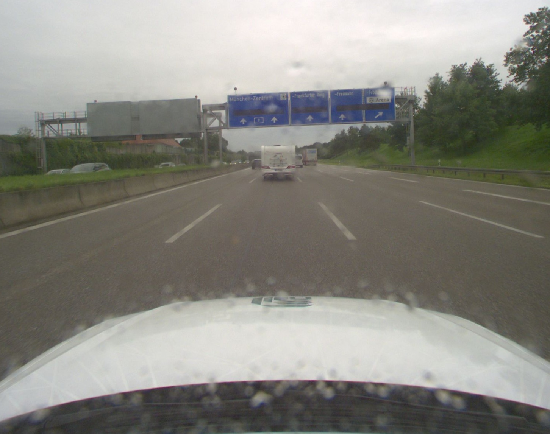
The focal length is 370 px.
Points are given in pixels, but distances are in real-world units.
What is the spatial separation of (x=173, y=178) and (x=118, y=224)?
13.7 meters

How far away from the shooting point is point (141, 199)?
14881 mm

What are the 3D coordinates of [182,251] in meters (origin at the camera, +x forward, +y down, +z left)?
(6.31, 0.54, 1.55)

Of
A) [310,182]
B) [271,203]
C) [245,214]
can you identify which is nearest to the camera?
[245,214]

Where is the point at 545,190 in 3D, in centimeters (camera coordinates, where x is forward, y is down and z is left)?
(1603, -120, -1179)

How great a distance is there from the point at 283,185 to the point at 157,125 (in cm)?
3774

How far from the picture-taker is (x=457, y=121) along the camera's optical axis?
45.0m

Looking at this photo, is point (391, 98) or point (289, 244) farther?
point (391, 98)

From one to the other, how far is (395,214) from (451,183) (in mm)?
13191

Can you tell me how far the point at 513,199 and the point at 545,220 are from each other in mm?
4754

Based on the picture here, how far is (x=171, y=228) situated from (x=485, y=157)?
43.1 m

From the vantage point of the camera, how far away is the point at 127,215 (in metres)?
10.6

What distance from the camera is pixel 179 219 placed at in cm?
967

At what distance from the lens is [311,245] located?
21.6 ft

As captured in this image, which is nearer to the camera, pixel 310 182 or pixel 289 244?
pixel 289 244

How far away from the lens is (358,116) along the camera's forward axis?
39.4m

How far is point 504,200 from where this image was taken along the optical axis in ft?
41.2

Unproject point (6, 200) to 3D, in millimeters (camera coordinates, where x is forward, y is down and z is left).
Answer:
(8945, -424, 6484)

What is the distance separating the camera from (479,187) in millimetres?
17775

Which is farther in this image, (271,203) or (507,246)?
(271,203)

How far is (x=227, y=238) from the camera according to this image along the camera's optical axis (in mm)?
7318

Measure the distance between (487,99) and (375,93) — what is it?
24.0 m

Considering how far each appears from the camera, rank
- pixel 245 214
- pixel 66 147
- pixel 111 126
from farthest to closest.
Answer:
pixel 66 147 > pixel 111 126 > pixel 245 214
